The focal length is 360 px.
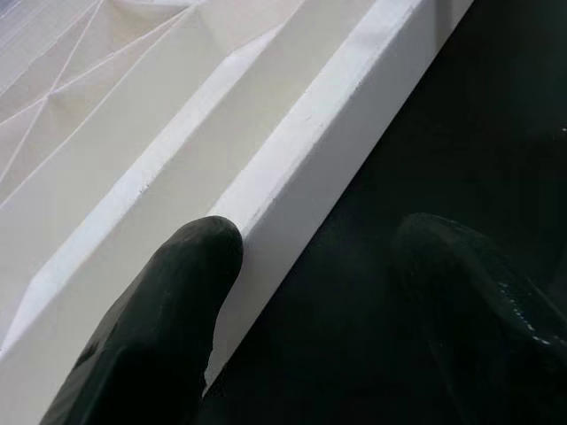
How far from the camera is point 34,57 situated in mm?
219

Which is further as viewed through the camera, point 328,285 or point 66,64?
point 66,64

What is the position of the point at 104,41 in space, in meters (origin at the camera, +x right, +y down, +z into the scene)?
(-0.103, -0.097, 0.201)

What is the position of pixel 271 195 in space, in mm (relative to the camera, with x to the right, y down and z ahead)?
(-5, -5, 104)

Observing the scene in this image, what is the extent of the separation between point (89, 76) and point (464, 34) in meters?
0.171

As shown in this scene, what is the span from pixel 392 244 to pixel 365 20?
7.7 cm

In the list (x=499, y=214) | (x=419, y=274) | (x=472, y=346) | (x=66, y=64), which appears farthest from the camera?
(x=66, y=64)

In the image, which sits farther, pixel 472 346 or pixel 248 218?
pixel 248 218

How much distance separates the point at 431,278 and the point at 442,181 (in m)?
0.054

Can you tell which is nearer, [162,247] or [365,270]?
[162,247]

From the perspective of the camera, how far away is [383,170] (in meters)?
0.134

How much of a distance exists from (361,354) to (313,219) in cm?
4.5

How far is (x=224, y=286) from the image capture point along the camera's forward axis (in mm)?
86

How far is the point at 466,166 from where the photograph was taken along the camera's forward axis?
126 mm

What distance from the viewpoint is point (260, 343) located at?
0.117 metres

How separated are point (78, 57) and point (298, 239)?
0.563 feet

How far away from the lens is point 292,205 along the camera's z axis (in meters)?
0.110

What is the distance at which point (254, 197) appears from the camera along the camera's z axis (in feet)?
0.355

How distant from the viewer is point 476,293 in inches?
2.54

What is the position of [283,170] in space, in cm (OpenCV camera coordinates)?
(-0.1, -1.3, 10.7)

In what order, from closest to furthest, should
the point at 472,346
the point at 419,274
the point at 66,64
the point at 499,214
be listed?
1. the point at 472,346
2. the point at 419,274
3. the point at 499,214
4. the point at 66,64

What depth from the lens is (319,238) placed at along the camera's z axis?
0.128 metres
